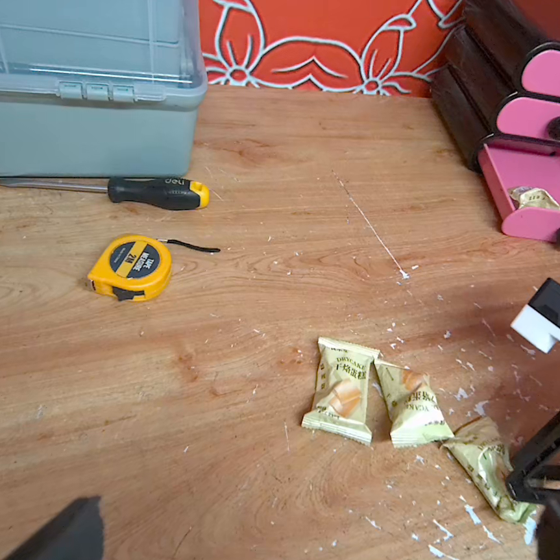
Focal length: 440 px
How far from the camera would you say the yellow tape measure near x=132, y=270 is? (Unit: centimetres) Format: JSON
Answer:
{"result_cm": 37.1}
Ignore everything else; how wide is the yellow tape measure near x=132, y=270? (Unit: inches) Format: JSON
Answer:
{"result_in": 2.4}
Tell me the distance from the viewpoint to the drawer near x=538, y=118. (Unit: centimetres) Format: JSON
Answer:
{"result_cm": 58.4}
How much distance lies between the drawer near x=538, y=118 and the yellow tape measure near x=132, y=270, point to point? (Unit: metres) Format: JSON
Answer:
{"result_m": 0.538}
